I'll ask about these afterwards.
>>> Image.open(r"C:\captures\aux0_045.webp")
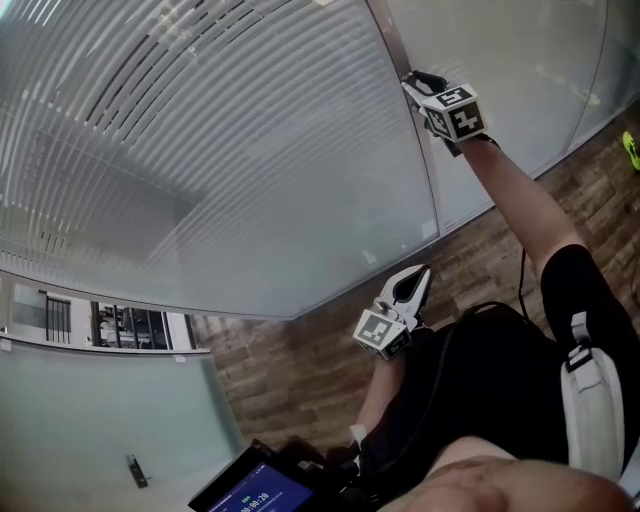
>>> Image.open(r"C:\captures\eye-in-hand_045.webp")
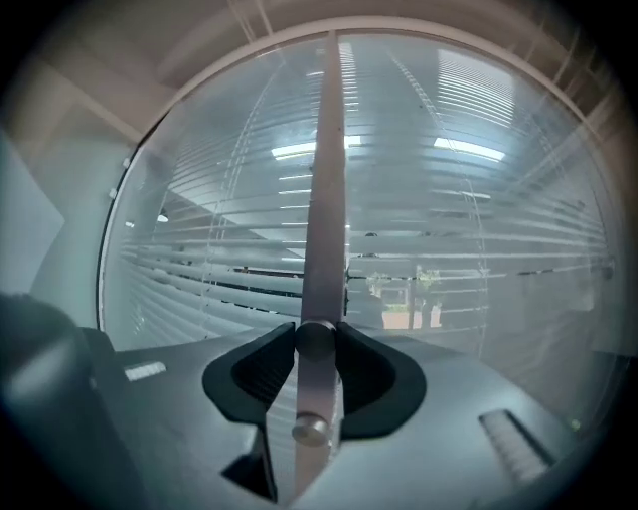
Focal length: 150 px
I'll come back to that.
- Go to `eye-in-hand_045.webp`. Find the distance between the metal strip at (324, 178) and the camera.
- approx. 15.2 cm
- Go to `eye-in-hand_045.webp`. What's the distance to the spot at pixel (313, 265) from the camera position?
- approx. 13.1 cm
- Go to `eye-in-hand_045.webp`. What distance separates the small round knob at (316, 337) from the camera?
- approx. 10.6 cm
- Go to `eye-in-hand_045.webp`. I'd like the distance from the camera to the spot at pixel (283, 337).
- approx. 9.0 cm
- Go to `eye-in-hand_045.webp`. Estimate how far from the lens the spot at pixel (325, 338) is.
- approx. 10.6 cm
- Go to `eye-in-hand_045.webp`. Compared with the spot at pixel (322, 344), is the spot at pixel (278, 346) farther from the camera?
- no
